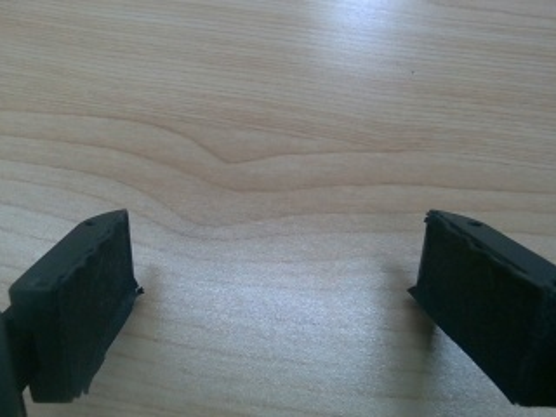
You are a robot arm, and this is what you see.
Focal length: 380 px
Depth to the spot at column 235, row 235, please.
Approximately 115mm.
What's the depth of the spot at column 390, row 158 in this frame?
The camera is 134mm from the spot at column 390, row 158.
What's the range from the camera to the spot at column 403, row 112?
The spot at column 403, row 112 sits about 146mm away.
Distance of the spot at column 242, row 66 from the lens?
154mm.
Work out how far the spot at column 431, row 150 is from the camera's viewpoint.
Depth: 137mm.
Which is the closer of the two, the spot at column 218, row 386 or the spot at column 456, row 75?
Looks like the spot at column 218, row 386.
